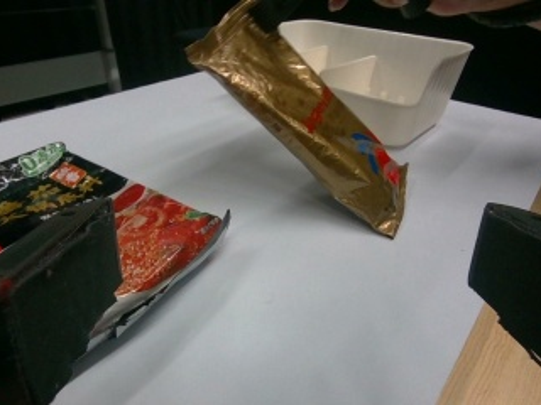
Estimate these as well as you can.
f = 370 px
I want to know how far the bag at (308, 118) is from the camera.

approx. 26.3 cm

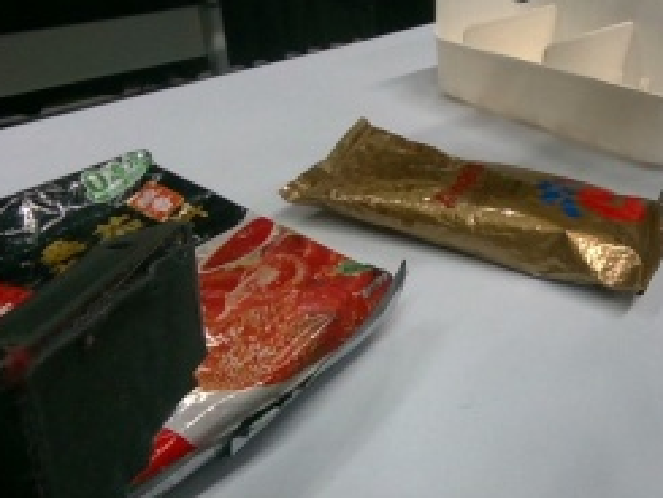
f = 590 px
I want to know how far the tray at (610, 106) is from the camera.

approx. 36.1 cm

